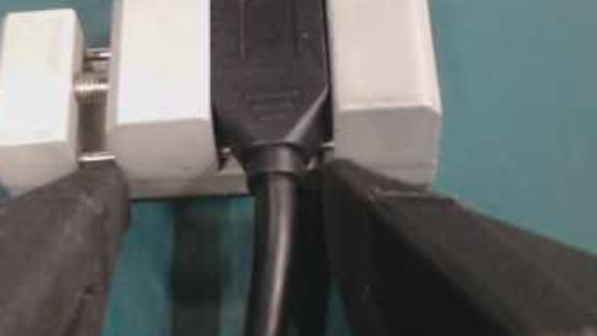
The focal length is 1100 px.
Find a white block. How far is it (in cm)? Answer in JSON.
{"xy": [380, 38], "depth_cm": 15.3}
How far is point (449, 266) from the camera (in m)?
0.100
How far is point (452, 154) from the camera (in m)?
0.157
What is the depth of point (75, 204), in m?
0.123
